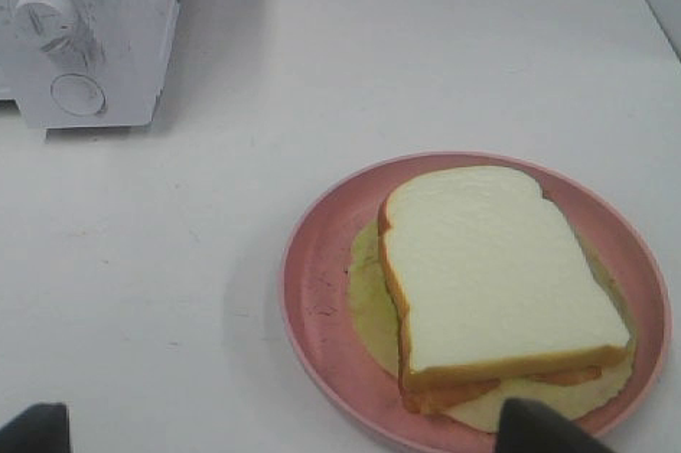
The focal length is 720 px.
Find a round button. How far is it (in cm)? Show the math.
Position in the image: (77, 93)
Edge pixels: (52, 95), (103, 95)
Apparent size = 103 - 52 = 51 px
Actual size ~ 3.5 cm
Depth = focal length * actual size / apparent size = 720 * 3.5 / 51 = 49.4 cm
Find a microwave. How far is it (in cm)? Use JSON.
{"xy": [58, 31], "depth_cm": 44.5}
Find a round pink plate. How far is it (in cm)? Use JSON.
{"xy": [344, 370], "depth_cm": 38.4}
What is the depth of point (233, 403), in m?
0.39
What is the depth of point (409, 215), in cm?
39.6
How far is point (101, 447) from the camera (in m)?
0.38
